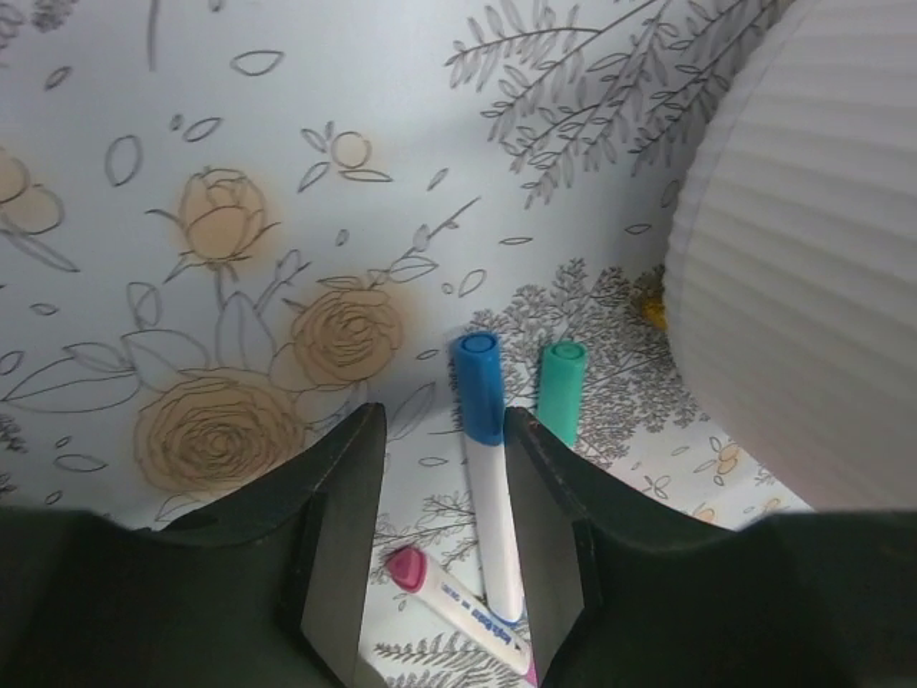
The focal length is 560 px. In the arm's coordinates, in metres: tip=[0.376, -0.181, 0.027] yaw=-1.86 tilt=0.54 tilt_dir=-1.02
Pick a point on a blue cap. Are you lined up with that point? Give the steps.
Blue cap: pixel (476, 351)
Spot straight below the gripper: (432, 402)
Offset right in the picture ≈ 0.009 m
Offset up in the picture ≈ 0.018 m
Picture right, in the arm's axes = (cos(yaw), sin(yaw)) = (cos(-1.86), sin(-1.86)) = (-0.285, -0.958)
Picture up, in the arm's axes = (-sin(yaw), cos(yaw)) = (0.958, -0.285)
Move = offset right · picture right + offset up · picture up = 0.009 · (-0.285, -0.958) + 0.018 · (0.958, -0.285) = (0.015, -0.014) m
New position = tip + move = (0.376, -0.181) + (0.015, -0.014) = (0.391, -0.195) m
Length of the move = √(0.015² + (-0.014)²) = 0.021 m
Lined up (within 0.02 m)? 0.021 ≥ 0.02, so no
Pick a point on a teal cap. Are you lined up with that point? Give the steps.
Teal cap: pixel (565, 357)
Spot straight below the gripper: (432, 402)
Offset right in the picture ≈ 0.036 m
Offset up in the picture ≈ 0.011 m
Picture right, in the arm's axes = (cos(yaw), sin(yaw)) = (cos(-1.86), sin(-1.86)) = (-0.285, -0.958)
Picture up, in the arm's axes = (-sin(yaw), cos(yaw)) = (0.958, -0.285)
Move = offset right · picture right + offset up · picture up = 0.036 · (-0.285, -0.958) + 0.011 · (0.958, -0.285) = (0.000, -0.038) m
New position = tip + move = (0.376, -0.181) + (0.000, -0.038) = (0.376, -0.219) m
Length of the move = √(0.000² + (-0.038)²) = 0.038 m
Lined up (within 0.02 m)? 0.038 ≥ 0.02, so no
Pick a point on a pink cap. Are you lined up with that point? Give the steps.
Pink cap: pixel (406, 565)
Spot straight below the gripper: (432, 402)
Offset right in the picture ≈ -0.011 m
Offset up in the picture ≈ -0.055 m
Picture right, in the arm's axes = (cos(yaw), sin(yaw)) = (cos(-1.86), sin(-1.86)) = (-0.285, -0.958)
Picture up, in the arm's axes = (-sin(yaw), cos(yaw)) = (0.958, -0.285)
Move = offset right · picture right + offset up · picture up = -0.011 · (-0.285, -0.958) + (-0.055) · (0.958, -0.285) = (-0.050, 0.026) m
New position = tip + move = (0.376, -0.181) + (-0.050, 0.026) = (0.326, -0.155) m
Length of the move = √((-0.050)² + 0.026²) = 0.056 m
Lined up (within 0.02 m)? 0.056 ≥ 0.02, so no
